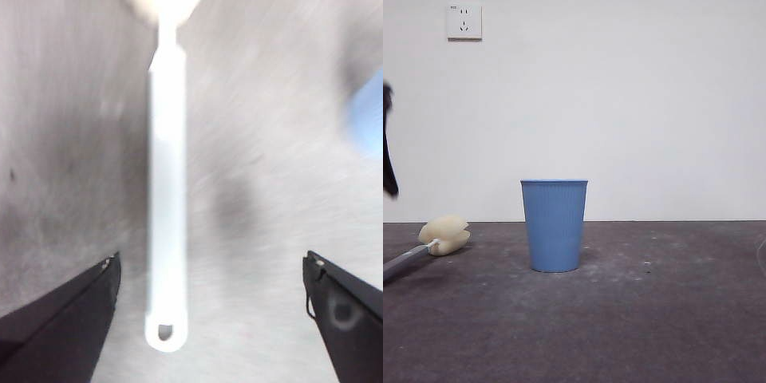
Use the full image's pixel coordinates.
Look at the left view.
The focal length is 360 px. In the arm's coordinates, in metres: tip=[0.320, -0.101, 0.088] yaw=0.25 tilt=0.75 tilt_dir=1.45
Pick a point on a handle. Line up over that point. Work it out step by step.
Handle: pixel (167, 200)
Where the gripper would land: (171, 282)
Error right in the image ≈ -0.003 m
Error up in the image ≈ 0.046 m
Image right, in the arm's axes = (cos(yaw), sin(yaw)) = (cos(0.25), sin(0.25)) = (0.969, 0.247)
Image up, in the arm's axes = (-sin(yaw), cos(yaw)) = (-0.247, 0.969)
Move = error right × image right + error up × image up = -0.003 × (0.969, 0.247) + 0.046 × (-0.247, 0.969) = (-0.014, 0.044) m
Goal = tip + move = (0.320, -0.101) + (-0.014, 0.044) = (0.306, -0.057) m
Length of the move = √((-0.014)² + 0.044²) = 0.046 m
Lined up to begin with (within 0.02 m)? 0.046 ≥ 0.02, so no
